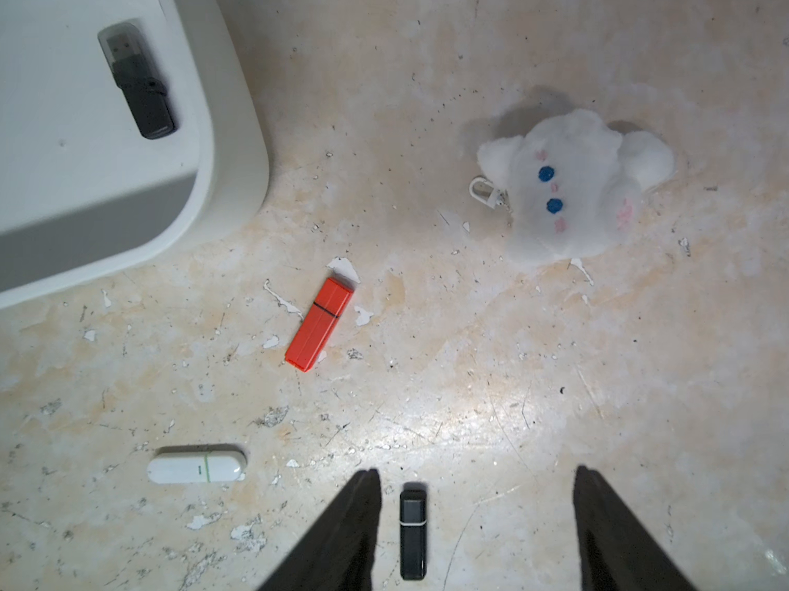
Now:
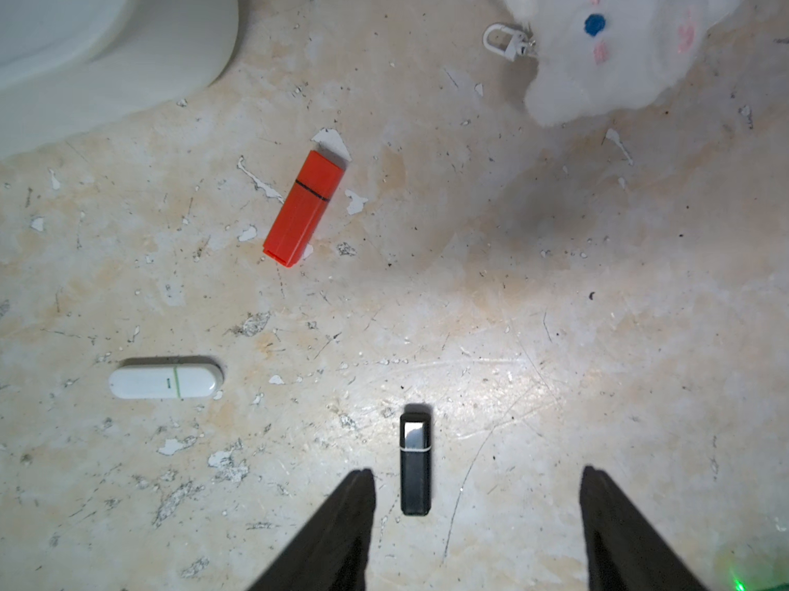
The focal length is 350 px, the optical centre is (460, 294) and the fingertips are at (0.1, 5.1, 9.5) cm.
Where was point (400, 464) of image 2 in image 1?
[399, 535]
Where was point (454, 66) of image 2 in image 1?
[445, 208]
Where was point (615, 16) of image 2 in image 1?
[569, 202]
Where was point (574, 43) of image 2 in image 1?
[538, 216]
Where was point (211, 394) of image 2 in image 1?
[236, 477]
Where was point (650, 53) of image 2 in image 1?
[598, 227]
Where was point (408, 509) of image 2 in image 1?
[406, 575]
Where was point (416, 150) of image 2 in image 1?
[414, 274]
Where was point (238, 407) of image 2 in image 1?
[258, 487]
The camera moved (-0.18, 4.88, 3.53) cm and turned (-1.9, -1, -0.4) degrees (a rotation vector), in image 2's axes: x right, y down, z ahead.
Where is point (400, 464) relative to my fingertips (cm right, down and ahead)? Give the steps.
In image 1: (399, 535)
Lens distortion: small, but non-square pixels can throw off triangulation
Estimated depth ~ 19.5 cm
Right of the camera ~ -3.4 cm
Down from the camera ~ 8.8 cm
Offset = (right, down, depth) - fingertips = (-3.4, 8.8, 19.5) - (0.1, 5.1, 9.5) = (-3.5, 3.7, 10.0) cm
If I closed now, would that point be between the fingertips? no
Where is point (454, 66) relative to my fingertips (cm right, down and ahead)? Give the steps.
In image 1: (445, 208)
Lens distortion: small
With the camera's turn undone = (445, 208) rotated by (1.9, 1, 0.4) degrees = (452, 196)
Shift in y = 196 - 66 = 130 px
Pixels from centre = 196 - 294 = -98 px
Depth = (focal length * move down - pixels from centre * move ahead) / shift = (350 * 4.88 - (-98) * 3.53) / 130 = (1708 - (-345.94)) / 130 = 2053.94 / 130 = 15.8 cm
Right of the camera ~ -0.3 cm
Down from the camera ~ -9.6 cm
Offset = (right, down, depth) - fingertips = (-0.3, -9.6, 15.8) - (0.1, 5.1, 9.5) = (-0.4, -14.7, 6.3) cm
If I closed now, would that point be between the fingertips? no
